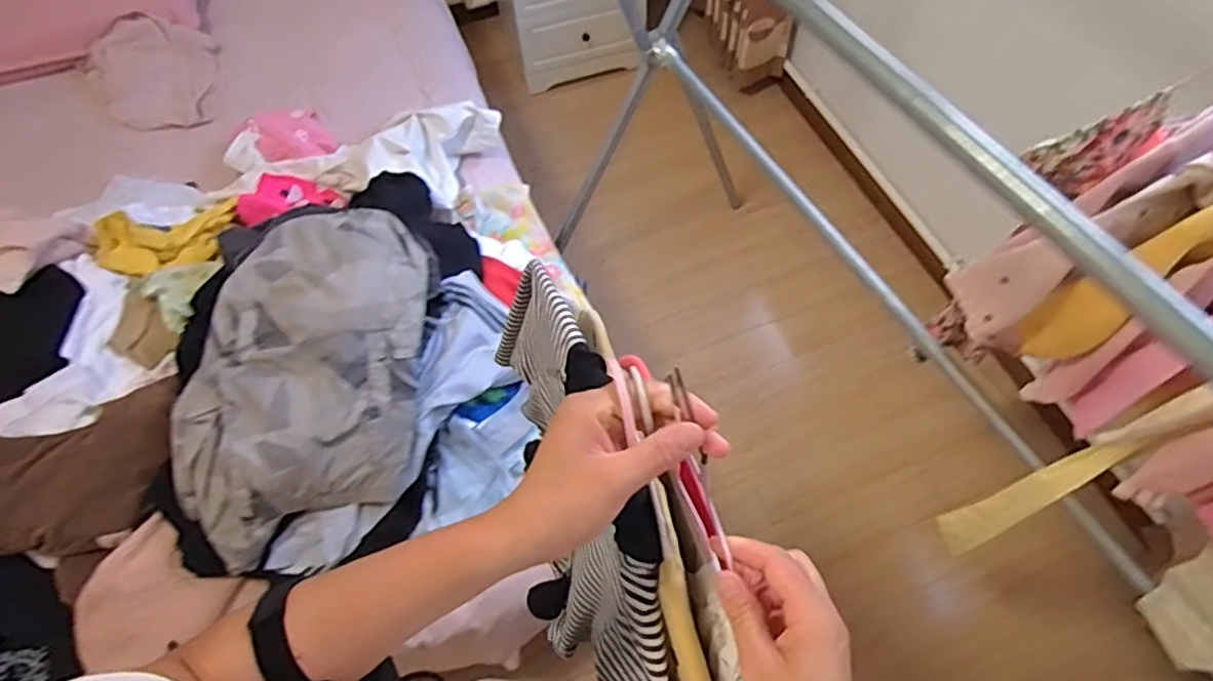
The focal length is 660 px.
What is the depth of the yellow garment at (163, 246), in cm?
116.0
